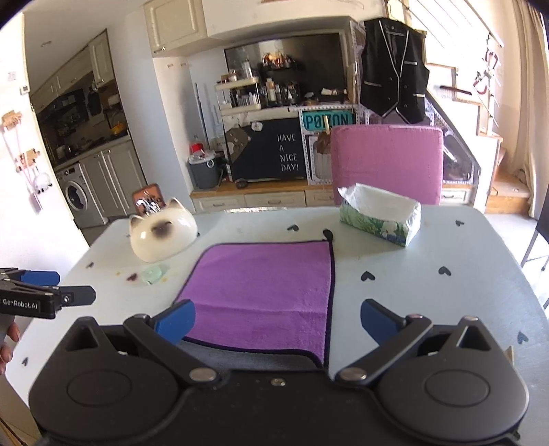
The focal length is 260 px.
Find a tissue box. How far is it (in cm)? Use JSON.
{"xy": [389, 215], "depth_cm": 46.7}
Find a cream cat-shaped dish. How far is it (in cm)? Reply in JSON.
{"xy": [161, 234], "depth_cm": 54.1}
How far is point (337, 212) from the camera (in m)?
0.628
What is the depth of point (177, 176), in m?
2.010
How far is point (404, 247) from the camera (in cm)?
48.5
